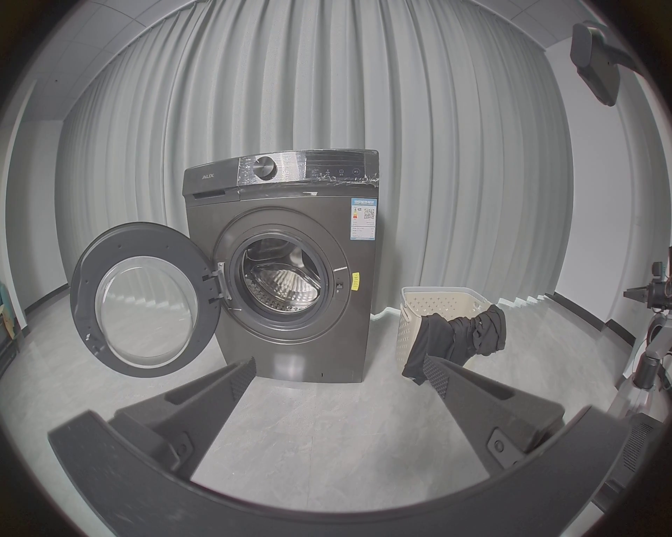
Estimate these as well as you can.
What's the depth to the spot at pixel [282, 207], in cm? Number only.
46.6
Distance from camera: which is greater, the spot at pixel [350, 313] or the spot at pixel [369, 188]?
spot at pixel [350, 313]
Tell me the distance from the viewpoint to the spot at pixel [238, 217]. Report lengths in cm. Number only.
47.9
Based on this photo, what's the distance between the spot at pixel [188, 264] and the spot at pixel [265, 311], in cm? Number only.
31.2
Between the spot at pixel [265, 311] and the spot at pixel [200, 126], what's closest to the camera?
spot at pixel [265, 311]
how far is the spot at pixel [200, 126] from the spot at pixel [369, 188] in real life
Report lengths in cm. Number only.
119.3
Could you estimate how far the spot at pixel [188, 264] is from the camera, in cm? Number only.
42.9
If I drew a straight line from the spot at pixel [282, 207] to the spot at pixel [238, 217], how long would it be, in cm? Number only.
13.9
